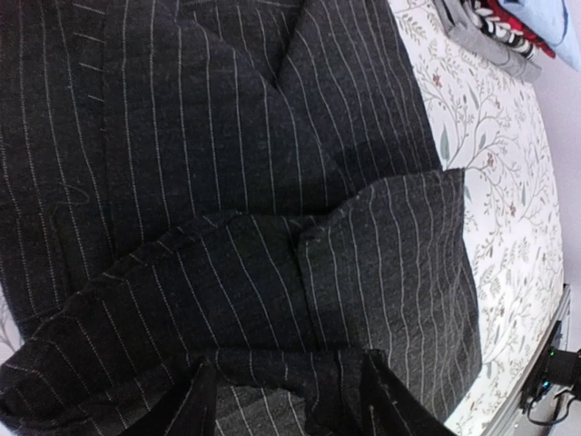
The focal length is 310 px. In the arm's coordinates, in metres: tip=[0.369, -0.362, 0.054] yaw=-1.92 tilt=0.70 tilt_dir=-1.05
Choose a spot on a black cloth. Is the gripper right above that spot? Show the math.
Black cloth: pixel (158, 117)
Spot straight below the gripper: (259, 347)
Offset right in the picture ~ -0.040 m
Offset up in the picture ~ 0.091 m
Picture right, in the arm's axes = (cos(yaw), sin(yaw)) = (cos(-1.92), sin(-1.92)) = (-0.342, -0.940)
Picture up, in the arm's axes = (-sin(yaw), cos(yaw)) = (0.940, -0.342)
Move = offset right * picture right + offset up * picture up = -0.040 * (-0.342, -0.940) + 0.091 * (0.940, -0.342) = (0.099, 0.006) m
New position = tip + move = (0.369, -0.362) + (0.099, 0.006) = (0.468, -0.356) m
Distance to move = sqrt(0.099**2 + 0.006**2) = 0.099 m
Lined up (within 0.02 m)? 0.099 >= 0.02, so no
